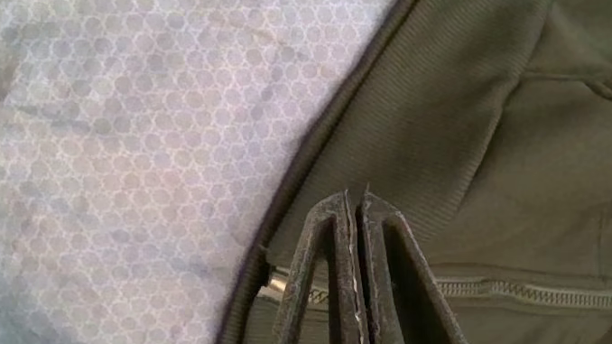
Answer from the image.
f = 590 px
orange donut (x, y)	not in view
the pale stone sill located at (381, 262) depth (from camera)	pale stone sill not visible
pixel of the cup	cup not found
